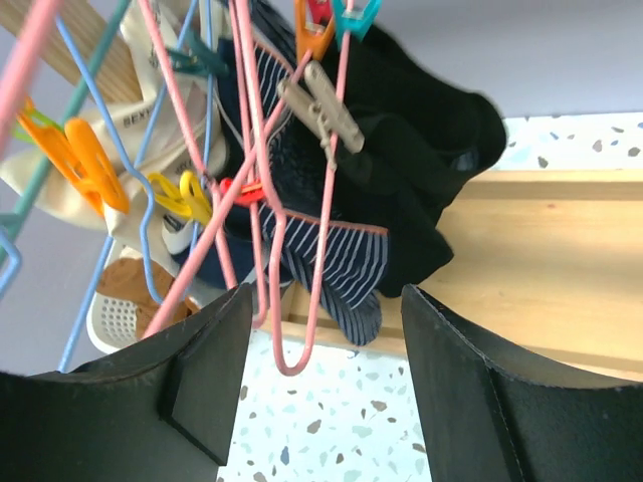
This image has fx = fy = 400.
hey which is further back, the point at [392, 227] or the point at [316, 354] the point at [316, 354]
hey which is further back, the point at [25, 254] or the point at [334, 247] the point at [25, 254]
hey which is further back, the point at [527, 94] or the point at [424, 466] the point at [527, 94]
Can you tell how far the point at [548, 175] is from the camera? 47.5 cm
